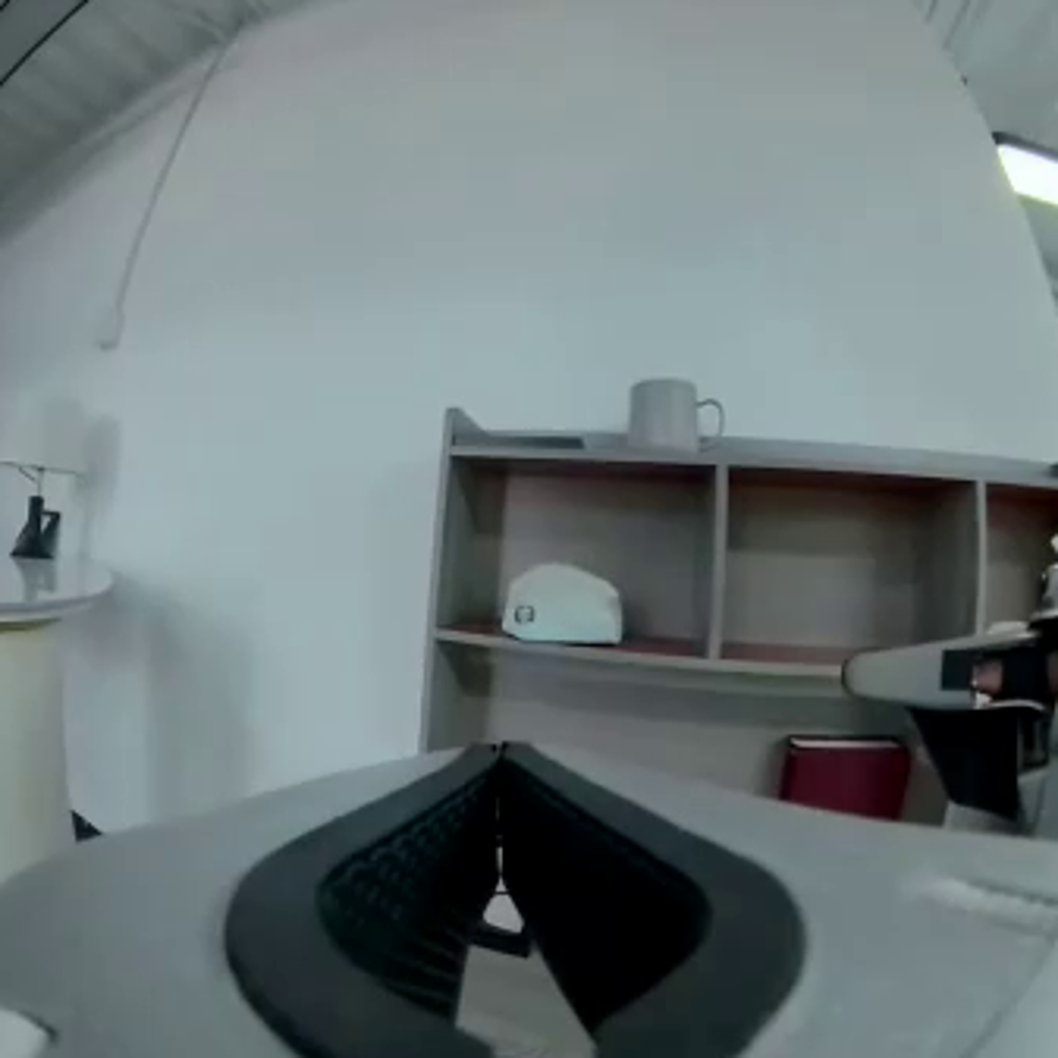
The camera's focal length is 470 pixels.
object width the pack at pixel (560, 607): 0.087 m
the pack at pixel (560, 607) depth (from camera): 0.511 m
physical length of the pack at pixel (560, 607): 0.129 m
